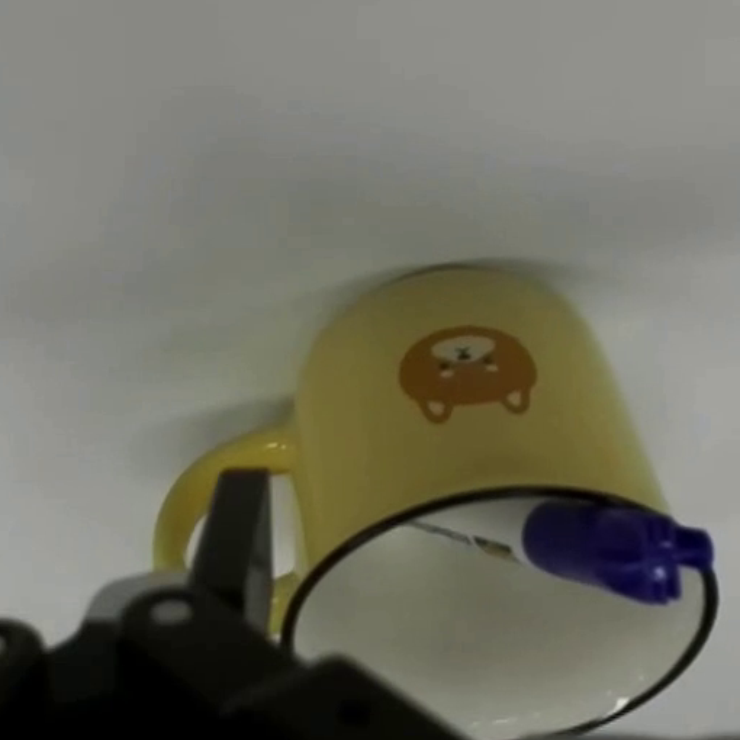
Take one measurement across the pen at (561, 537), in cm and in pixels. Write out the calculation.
Actual span ≈ 1.6 cm
Opposite edges: (550, 574), (573, 499)
Span in pixels = √((573 - 550)² + (574 - 499)²) = 78 px
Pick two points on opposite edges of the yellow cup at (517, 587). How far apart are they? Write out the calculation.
Actual span ≈ 11.4 cm
Opposite edges: (301, 374), (635, 704)
Span in pixels = √((635 - 301)² + (704 - 374)²) = 470 px
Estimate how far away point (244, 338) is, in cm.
28.3
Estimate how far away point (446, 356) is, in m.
0.239
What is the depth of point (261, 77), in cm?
23.5
